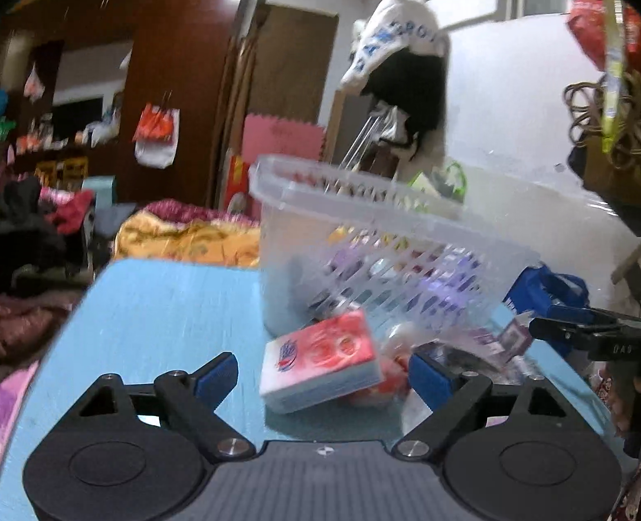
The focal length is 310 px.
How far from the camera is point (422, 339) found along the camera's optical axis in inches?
9.41

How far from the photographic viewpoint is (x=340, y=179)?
356 millimetres

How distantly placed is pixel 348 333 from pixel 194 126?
2.267 metres

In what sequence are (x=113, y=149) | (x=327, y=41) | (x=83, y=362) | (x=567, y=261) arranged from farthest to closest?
(x=327, y=41), (x=113, y=149), (x=567, y=261), (x=83, y=362)

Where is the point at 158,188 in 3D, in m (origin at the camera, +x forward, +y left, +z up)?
(2.051, 1.233, 0.573)

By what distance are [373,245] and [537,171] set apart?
0.872 m

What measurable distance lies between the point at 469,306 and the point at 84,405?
27.6 cm

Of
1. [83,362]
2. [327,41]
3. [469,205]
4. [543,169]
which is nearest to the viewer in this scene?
[83,362]

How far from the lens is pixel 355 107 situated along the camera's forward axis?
2451mm

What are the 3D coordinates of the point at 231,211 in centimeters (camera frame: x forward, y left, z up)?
(242.9, 73.4, 41.1)

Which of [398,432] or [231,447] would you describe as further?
[398,432]

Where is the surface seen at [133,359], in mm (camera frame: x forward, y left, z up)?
(180, 134, -67)

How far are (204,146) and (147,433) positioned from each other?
2321 millimetres

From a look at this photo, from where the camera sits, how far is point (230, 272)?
1.065 ft

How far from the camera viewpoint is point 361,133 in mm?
1834

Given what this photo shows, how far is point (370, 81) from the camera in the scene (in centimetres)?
108.4

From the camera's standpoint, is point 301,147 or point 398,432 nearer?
point 398,432

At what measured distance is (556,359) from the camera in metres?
0.317

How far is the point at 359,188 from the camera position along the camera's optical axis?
0.366 metres

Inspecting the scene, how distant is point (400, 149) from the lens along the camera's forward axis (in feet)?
4.557

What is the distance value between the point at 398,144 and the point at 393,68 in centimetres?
39.4

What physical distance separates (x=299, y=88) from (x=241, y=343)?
9.106 feet

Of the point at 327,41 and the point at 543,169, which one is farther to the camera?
the point at 327,41
